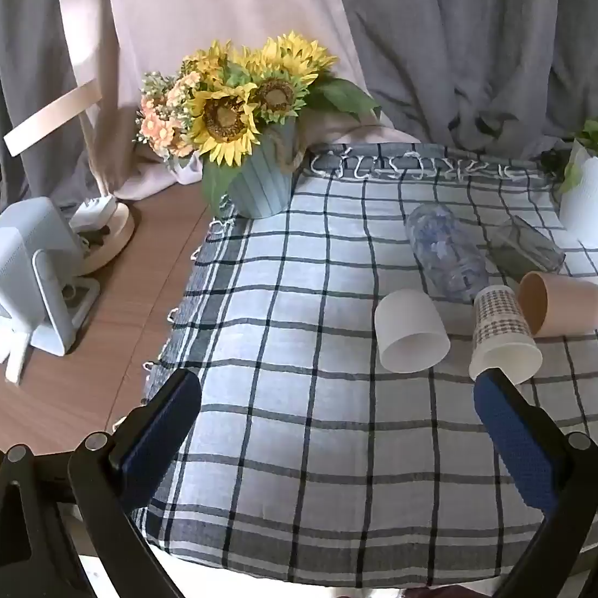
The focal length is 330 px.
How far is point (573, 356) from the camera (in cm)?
31.6
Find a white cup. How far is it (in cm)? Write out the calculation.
Location: (409, 328)
Opposite edges: (376, 338), (442, 322)
Apparent size = sqrt((442 - 376)**2 + (338 - 322)**2) = 68 px
Actual size ~ 6.3 cm
Depth = focal length * actual size / apparent size = 330 * 6.3 / 68 = 30.6 cm
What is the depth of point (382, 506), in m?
0.237
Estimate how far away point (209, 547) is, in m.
0.208
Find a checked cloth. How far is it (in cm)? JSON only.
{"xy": [318, 465], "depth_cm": 26.7}
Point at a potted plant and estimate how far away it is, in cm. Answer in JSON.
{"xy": [231, 107], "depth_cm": 31.5}
